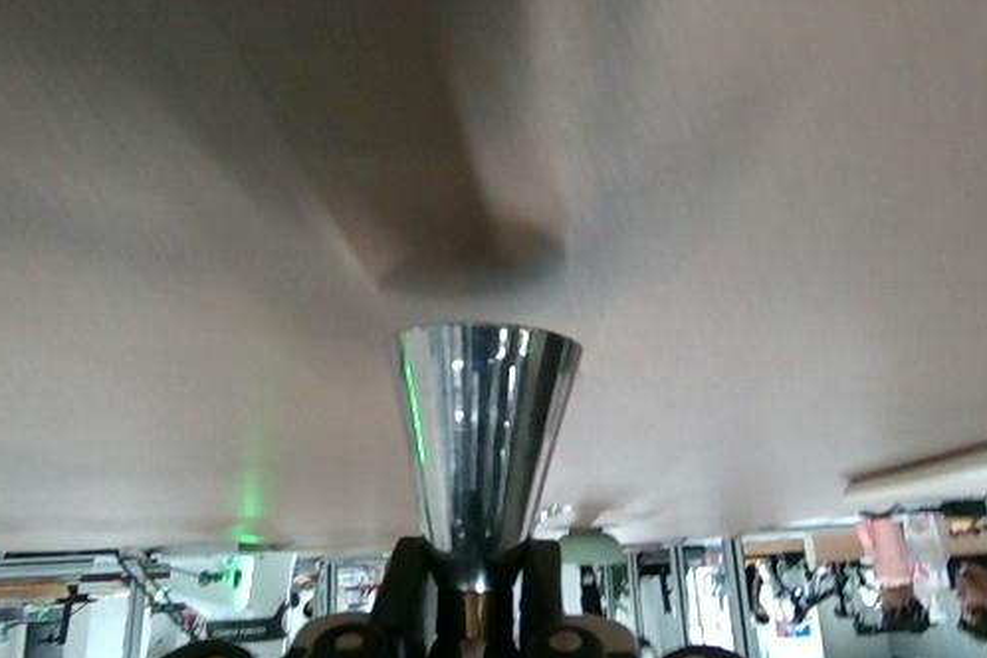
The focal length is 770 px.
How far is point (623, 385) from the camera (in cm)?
26.0
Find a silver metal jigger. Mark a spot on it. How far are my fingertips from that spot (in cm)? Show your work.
Where the fingertips would meet: pixel (475, 612), depth ~ 16.4 cm
Silver metal jigger: pixel (484, 383), depth ~ 14.0 cm
Forward = object depth - fingertip depth = 14.0 - 16.4 = -2.4 cm
Right of the fingertips ~ 0.3 cm
Down from the fingertips ~ -5.1 cm
Distance = sqrt(forward**2 + right**2 + down**2) = sqrt((-2.4)**2 + 0.3**2 + (-5.1)**2) = 5.6 cm
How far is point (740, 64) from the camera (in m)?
0.094
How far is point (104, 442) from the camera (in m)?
0.308
